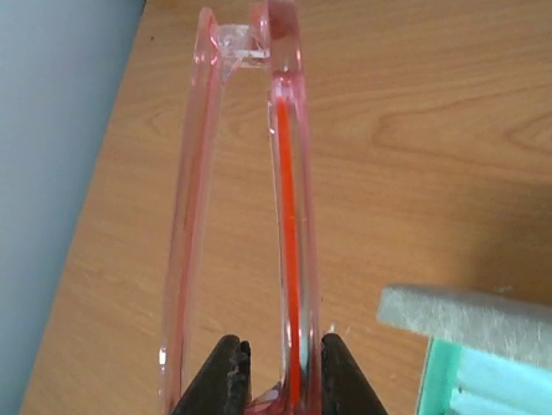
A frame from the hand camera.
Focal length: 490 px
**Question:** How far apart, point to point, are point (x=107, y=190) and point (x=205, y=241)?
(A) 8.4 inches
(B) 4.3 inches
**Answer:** A

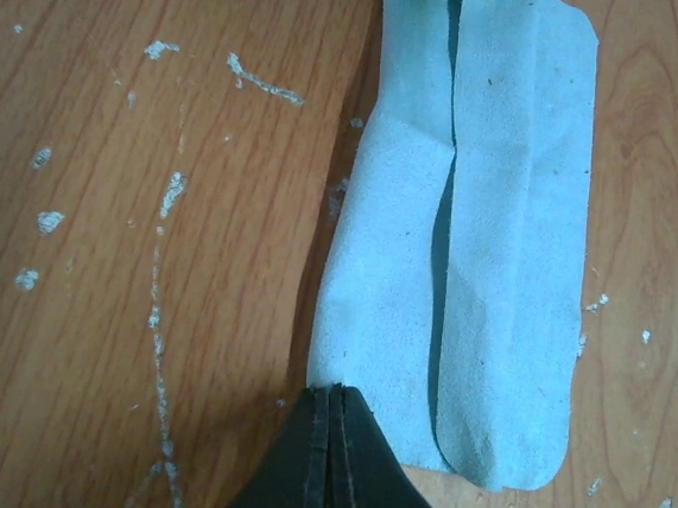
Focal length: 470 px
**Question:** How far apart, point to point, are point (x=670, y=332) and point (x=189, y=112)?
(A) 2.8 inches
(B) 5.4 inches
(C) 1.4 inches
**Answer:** B

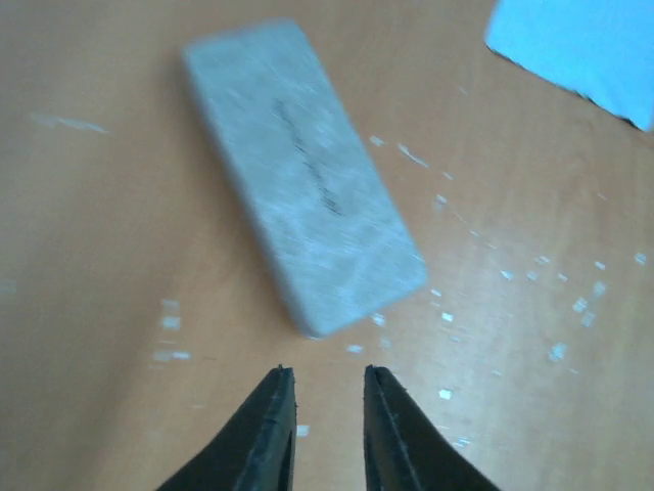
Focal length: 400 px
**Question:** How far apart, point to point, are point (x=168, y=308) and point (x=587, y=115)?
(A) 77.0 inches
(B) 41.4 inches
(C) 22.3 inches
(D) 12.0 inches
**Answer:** D

